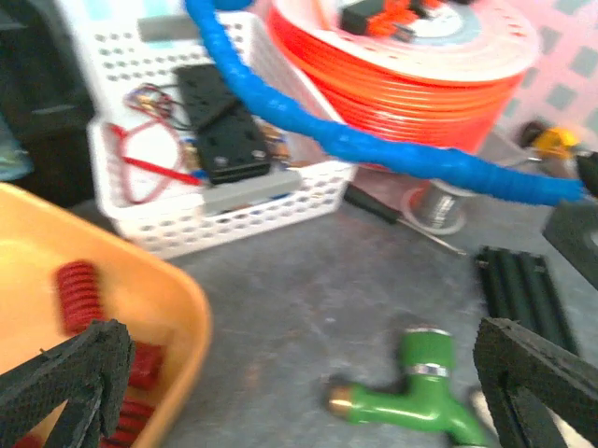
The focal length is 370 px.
**Distance of pixel (352, 257) from the lens in millimetres? Roughly is fine. Leave out the unit.**
347

**In terms of distance from the camera, by what margin does pixel (391, 24) exceed the orange bin near (113, 281) in millimetres? Roughly is fine. Leave out the unit.**
82

**Where along the depth axis is the red springs near (79, 287), counting from the camera in millimetres? Roughly is fine. Leave out the unit.**
272

